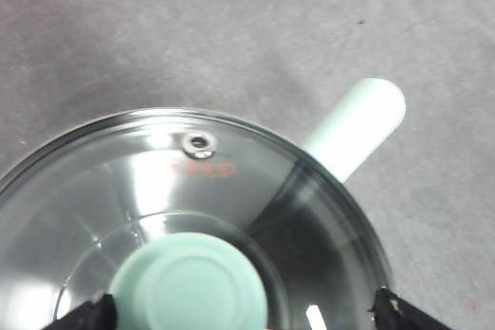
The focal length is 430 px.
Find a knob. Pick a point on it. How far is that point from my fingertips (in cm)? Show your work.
Where the fingertips would meet: at (246, 304), depth ≈ 12.3 cm
Knob: at (187, 314), depth ≈ 11.3 cm
Forward = object depth - fingertip depth = 11.3 - 12.3 = -1.0 cm
Right of the fingertips ≈ -1.6 cm
Down from the fingertips ≈ 0.0 cm
Distance = √(forward² + right² + down²) = √((-1.0)² + (-1.6)² + 0.0²) = 1.9 cm
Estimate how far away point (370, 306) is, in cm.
16.6
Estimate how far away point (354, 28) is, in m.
0.390
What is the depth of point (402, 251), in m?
0.332
